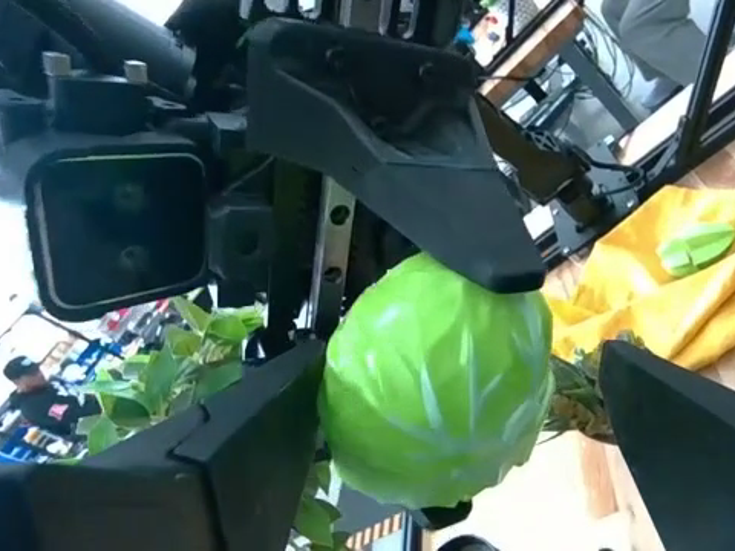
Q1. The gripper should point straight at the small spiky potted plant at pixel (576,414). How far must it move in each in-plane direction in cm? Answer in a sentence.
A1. 12.2 centimeters to the right and 21.2 centimeters down should do it.

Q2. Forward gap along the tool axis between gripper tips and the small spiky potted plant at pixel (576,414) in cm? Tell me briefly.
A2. 28.4 centimeters.

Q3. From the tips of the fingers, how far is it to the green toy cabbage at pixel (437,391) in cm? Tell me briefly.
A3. Approximately 2.8 centimeters.

